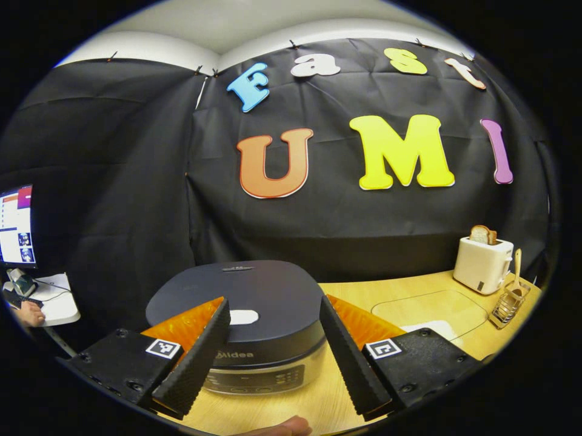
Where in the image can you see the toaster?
(482,263)

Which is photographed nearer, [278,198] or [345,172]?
[345,172]

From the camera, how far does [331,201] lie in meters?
0.612

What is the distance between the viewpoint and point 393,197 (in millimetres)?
545

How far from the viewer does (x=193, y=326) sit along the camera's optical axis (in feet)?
0.300

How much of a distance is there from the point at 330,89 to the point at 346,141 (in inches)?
11.27

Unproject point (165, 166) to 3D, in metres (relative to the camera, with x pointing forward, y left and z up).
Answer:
(0.706, 0.565, 0.267)

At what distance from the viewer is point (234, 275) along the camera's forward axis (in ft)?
0.895

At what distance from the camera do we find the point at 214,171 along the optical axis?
2.457ft

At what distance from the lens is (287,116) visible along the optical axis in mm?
680

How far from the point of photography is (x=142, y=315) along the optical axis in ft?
1.832

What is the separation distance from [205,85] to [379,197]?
1197 mm

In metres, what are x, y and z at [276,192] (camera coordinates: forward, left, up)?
(0.667, 0.049, 0.103)

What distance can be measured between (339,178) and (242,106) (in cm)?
62.9

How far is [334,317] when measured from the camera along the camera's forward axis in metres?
0.110

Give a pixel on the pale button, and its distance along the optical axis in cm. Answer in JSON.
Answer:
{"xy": [244, 317], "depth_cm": 15.3}

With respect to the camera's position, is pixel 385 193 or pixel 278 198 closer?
pixel 385 193

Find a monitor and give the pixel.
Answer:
(10, 225)

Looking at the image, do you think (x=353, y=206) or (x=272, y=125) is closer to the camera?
(x=353, y=206)

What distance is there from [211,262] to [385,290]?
2.317 feet

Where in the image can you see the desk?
[439,297]
